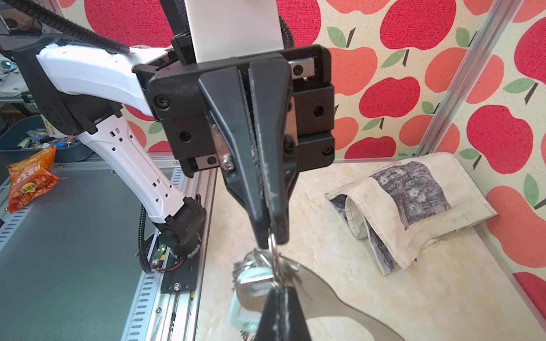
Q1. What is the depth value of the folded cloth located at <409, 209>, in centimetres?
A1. I'd estimate 62 cm.

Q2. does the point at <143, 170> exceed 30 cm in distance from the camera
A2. Yes.

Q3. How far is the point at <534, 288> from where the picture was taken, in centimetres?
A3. Its depth is about 55 cm.

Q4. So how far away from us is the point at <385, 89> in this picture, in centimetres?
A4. Looks like 71 cm.

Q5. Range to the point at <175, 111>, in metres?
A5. Its depth is about 0.12 m.

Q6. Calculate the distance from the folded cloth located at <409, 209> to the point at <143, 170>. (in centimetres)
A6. About 61 cm.

